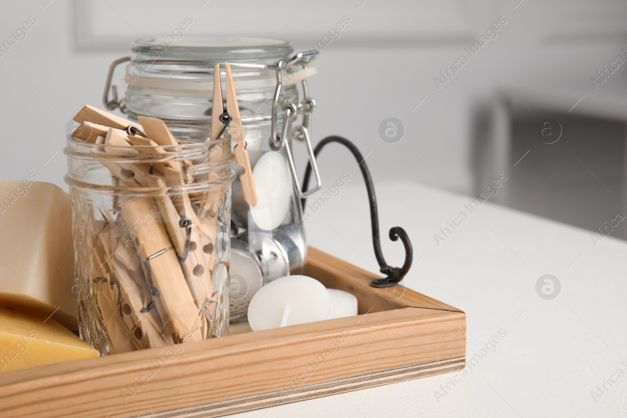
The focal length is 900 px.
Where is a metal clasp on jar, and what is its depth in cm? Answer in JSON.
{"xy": [292, 114], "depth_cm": 46.8}
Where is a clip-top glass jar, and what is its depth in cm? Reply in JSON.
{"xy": [264, 137], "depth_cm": 47.5}
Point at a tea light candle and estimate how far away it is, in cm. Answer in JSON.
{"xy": [288, 303], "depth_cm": 43.5}
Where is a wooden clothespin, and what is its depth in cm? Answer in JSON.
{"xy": [239, 139], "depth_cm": 42.1}
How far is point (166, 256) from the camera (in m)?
0.389
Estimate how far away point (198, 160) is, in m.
0.394
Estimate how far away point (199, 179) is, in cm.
39.7
